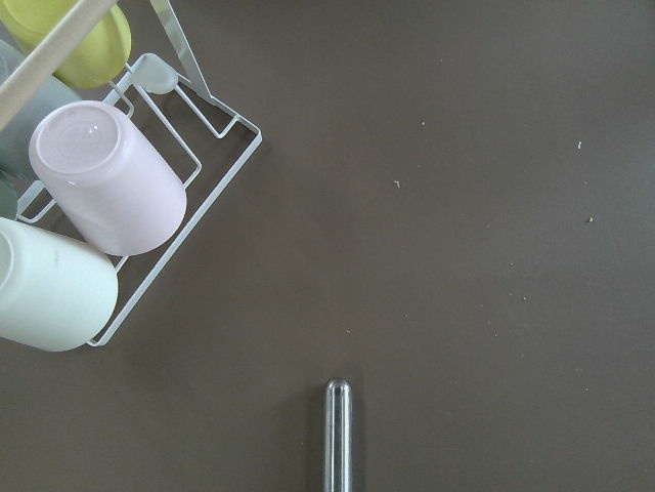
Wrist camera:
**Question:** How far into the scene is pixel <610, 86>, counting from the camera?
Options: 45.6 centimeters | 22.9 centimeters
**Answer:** 45.6 centimeters

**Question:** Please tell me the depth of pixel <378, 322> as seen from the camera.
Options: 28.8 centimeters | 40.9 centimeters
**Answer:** 40.9 centimeters

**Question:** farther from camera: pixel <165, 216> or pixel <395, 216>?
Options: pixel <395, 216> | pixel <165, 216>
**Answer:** pixel <395, 216>

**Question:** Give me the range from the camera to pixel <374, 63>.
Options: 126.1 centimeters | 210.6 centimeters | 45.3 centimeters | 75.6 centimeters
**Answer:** 45.3 centimeters

